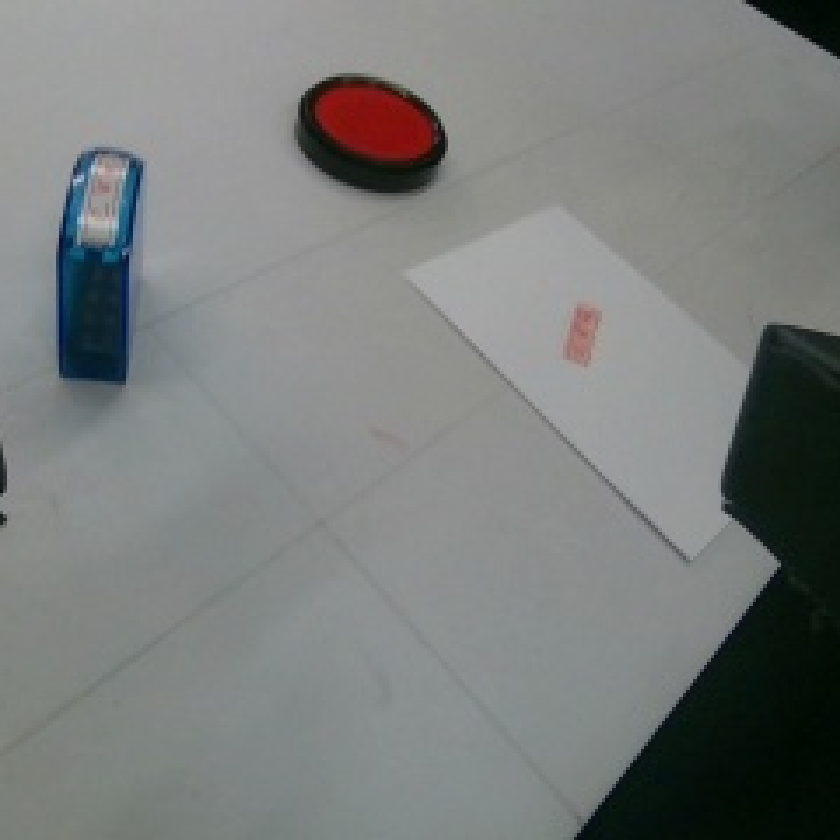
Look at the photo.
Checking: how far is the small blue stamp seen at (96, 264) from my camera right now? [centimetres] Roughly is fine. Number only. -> 20
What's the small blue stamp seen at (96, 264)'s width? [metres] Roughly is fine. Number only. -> 0.02
